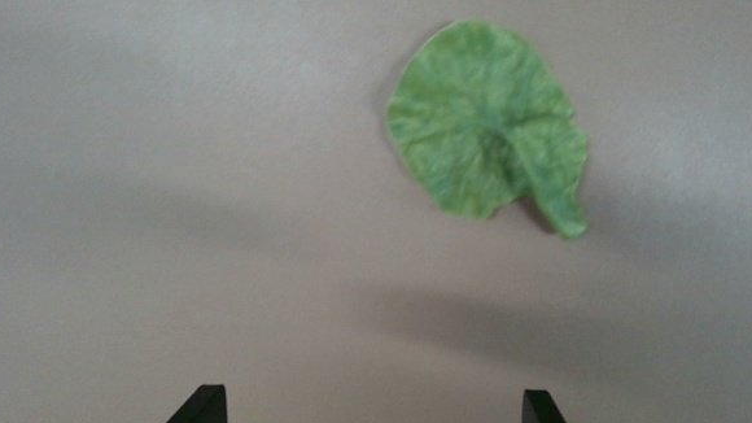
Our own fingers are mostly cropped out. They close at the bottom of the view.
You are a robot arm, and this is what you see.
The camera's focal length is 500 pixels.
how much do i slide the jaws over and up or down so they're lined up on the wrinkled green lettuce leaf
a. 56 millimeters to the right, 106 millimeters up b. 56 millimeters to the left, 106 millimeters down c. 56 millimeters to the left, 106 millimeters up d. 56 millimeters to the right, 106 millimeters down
a. 56 millimeters to the right, 106 millimeters up
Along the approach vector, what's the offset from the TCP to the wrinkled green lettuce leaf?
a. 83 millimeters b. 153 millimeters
b. 153 millimeters
